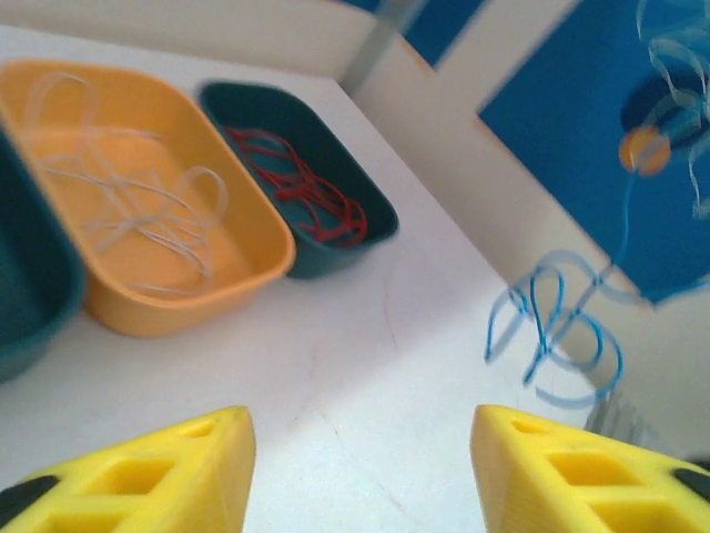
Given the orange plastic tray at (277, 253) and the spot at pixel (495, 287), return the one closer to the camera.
The orange plastic tray at (277, 253).
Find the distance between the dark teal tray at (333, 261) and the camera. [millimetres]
416 millimetres.
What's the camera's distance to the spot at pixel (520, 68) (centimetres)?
68.7 centimetres.
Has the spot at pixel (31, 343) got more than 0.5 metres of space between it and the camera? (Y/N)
N.
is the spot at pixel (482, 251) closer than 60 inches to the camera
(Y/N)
Y.
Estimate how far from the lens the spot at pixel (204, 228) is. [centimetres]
41.3 centimetres.
